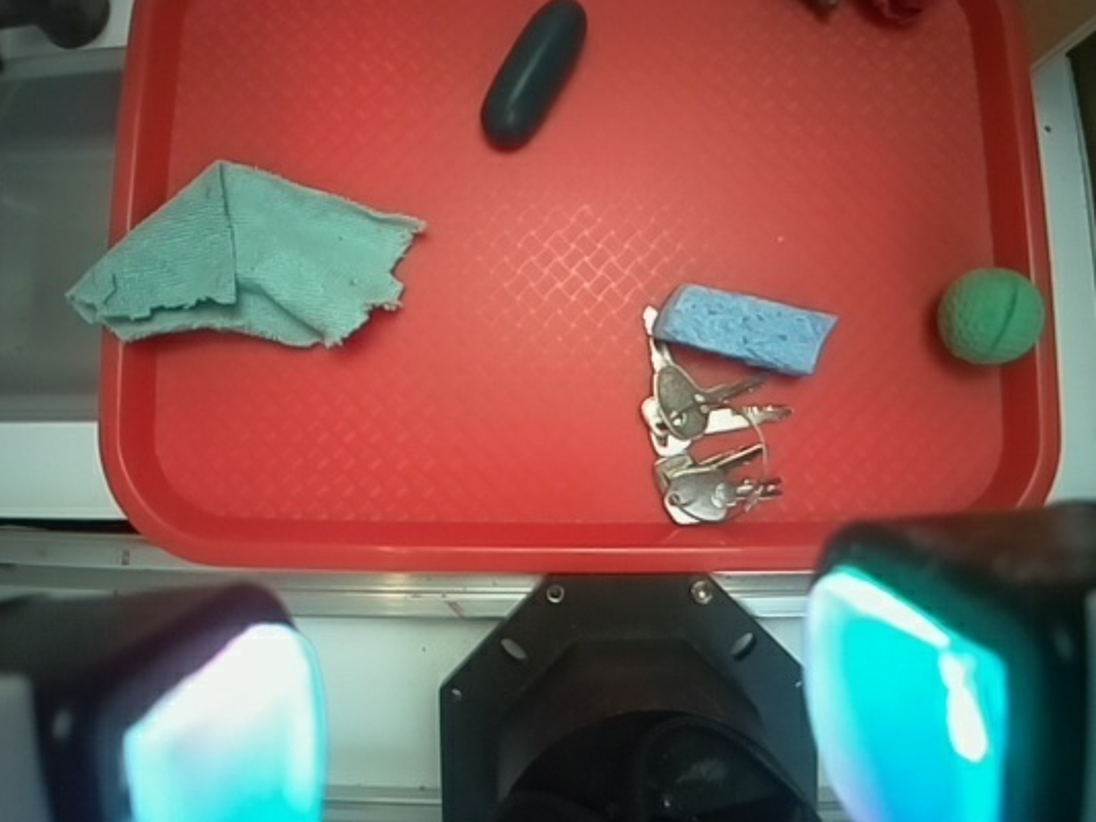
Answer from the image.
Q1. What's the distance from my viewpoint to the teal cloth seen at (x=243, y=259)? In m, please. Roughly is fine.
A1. roughly 0.27 metres

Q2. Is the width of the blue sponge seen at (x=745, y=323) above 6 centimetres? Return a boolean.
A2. false

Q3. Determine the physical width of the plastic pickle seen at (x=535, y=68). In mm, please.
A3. roughly 26 millimetres

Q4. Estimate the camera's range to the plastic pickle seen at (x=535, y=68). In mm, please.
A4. roughly 278 millimetres

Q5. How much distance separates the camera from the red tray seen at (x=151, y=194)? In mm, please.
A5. roughly 283 millimetres

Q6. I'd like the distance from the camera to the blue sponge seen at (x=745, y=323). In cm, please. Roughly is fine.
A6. roughly 27 centimetres

